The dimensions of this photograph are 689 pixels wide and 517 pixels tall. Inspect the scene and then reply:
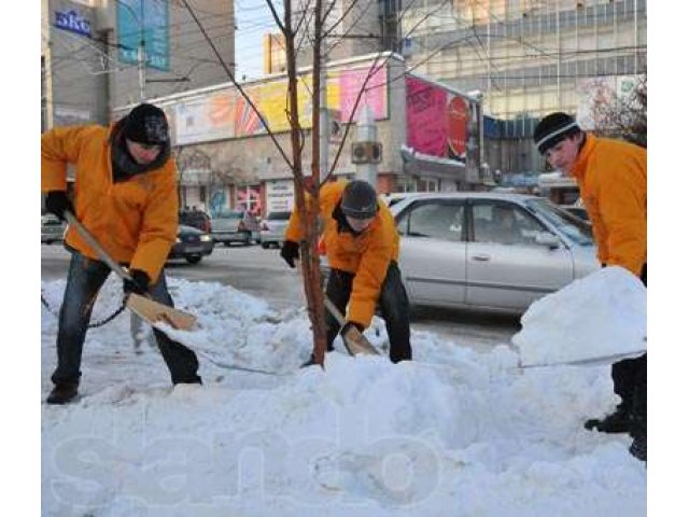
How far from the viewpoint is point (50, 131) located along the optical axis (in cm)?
391

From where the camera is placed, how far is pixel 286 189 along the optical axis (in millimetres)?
30078

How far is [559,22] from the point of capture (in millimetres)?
38938

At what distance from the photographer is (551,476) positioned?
2729mm

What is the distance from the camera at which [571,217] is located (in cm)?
736

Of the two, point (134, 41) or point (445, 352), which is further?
point (134, 41)

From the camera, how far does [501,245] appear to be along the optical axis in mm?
7156

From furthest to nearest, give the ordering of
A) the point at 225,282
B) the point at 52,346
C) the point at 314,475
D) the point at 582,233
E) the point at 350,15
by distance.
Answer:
the point at 225,282
the point at 582,233
the point at 52,346
the point at 350,15
the point at 314,475

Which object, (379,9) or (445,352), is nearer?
(379,9)

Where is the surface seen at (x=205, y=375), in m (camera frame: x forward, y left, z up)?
(4.54, 0.87, -0.73)

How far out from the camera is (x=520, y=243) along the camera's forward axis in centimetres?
706

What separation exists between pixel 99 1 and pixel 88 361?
42.2 metres

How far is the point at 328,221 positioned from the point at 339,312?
579 mm

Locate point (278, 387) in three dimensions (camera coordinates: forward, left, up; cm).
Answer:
(383, 35, -68)

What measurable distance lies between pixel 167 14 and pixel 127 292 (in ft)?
48.9

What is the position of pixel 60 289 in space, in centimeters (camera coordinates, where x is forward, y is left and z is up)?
(770, 300, -32)

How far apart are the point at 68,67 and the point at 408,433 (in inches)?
1726

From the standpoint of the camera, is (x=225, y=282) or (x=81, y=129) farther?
(x=225, y=282)

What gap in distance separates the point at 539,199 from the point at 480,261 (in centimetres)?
94

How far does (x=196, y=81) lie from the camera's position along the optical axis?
41562mm

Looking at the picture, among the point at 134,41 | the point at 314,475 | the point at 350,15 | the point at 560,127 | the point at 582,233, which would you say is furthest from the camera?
the point at 134,41

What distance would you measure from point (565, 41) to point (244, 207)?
912 inches

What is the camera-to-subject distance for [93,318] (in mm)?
7020
